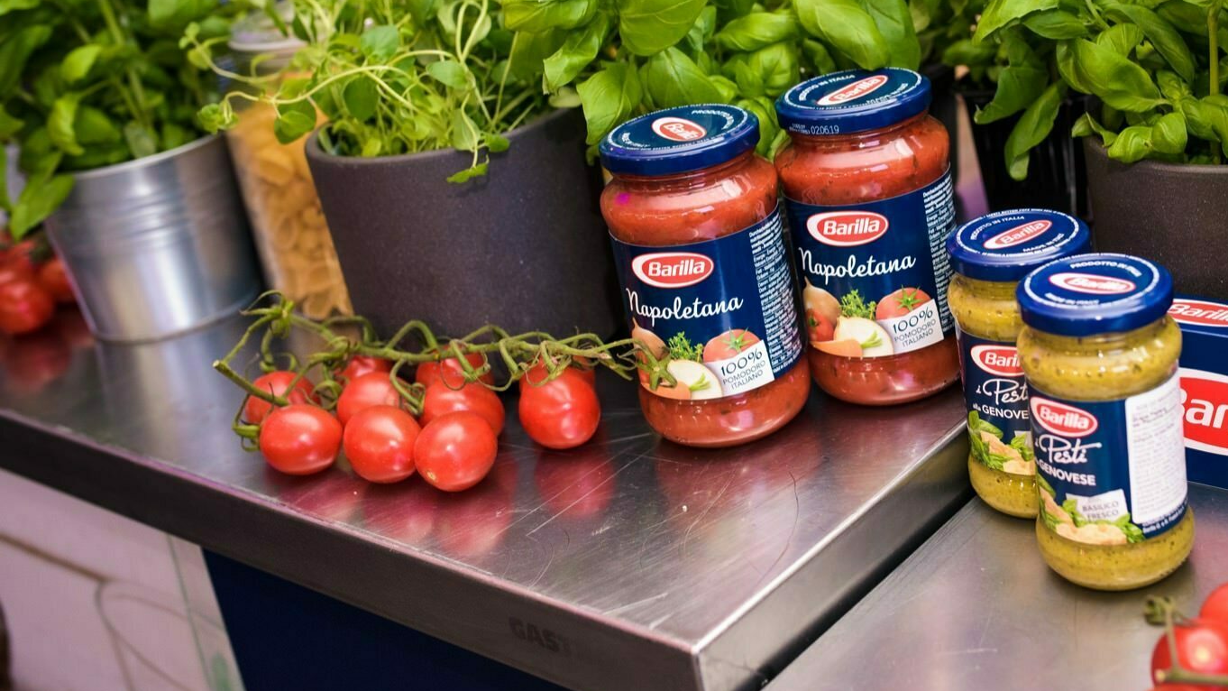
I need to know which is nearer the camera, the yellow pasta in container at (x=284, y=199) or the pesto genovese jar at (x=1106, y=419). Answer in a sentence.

The pesto genovese jar is closest.

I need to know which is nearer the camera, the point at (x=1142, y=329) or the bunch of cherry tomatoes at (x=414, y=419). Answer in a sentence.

The point at (x=1142, y=329) is closest.

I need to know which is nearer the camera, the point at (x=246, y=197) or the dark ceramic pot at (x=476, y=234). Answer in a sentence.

The dark ceramic pot at (x=476, y=234) is closest.

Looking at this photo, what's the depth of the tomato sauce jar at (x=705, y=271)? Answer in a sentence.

The camera is 31.2 in from the tomato sauce jar at (x=705, y=271).

